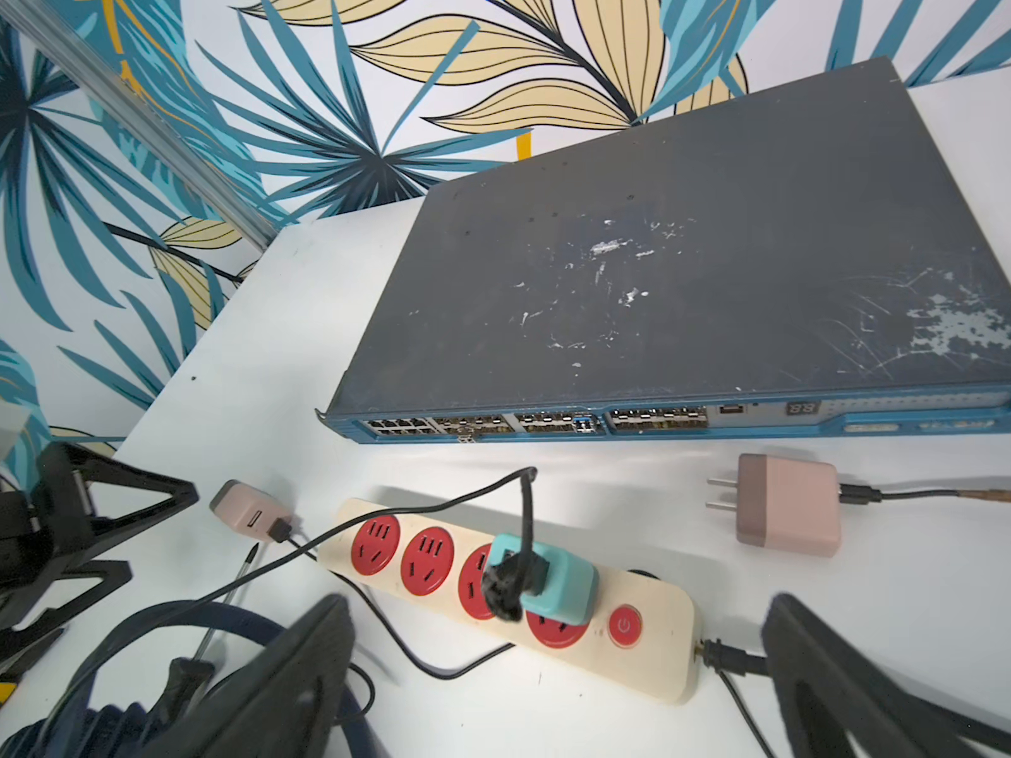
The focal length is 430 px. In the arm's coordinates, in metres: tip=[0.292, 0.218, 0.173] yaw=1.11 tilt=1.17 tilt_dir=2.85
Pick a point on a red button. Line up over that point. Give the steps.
Red button: pixel (626, 619)
Spot straight below the gripper: (660, 678)
Offset right in the picture: about -0.012 m
Offset up in the picture: about 0.023 m
Picture right, in the arm's axes = (cos(yaw), sin(yaw)) = (cos(1.11), sin(1.11)) = (0.445, 0.896)
Picture up, in the arm's axes = (-sin(yaw), cos(yaw)) = (-0.896, 0.445)
Move = offset right * picture right + offset up * picture up = -0.012 * (0.445, 0.896) + 0.023 * (-0.896, 0.445) = (-0.026, -0.001) m
Goal = tip + move = (0.292, 0.218) + (-0.026, -0.001) = (0.266, 0.217) m
Length of the move = sqrt((-0.026)^2 + (-0.001)^2) = 0.026 m
Lined up already (within 0.02 m)? 0.026 >= 0.02, so no
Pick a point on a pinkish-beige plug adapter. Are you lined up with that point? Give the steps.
Pinkish-beige plug adapter: pixel (787, 511)
Spot straight below the gripper: (660, 678)
Offset right in the picture: about 0.071 m
Offset up in the picture: about 0.063 m
Picture right, in the arm's axes = (cos(yaw), sin(yaw)) = (cos(1.11), sin(1.11)) = (0.445, 0.896)
Picture up, in the arm's axes = (-sin(yaw), cos(yaw)) = (-0.896, 0.445)
Move = offset right * picture right + offset up * picture up = 0.071 * (0.445, 0.896) + 0.063 * (-0.896, 0.445) = (-0.025, 0.092) m
Goal = tip + move = (0.292, 0.218) + (-0.025, 0.092) = (0.267, 0.310) m
Length of the move = sqrt((-0.025)^2 + 0.092^2) = 0.095 m
Lined up (within 0.02 m)? 0.095 >= 0.02, so no
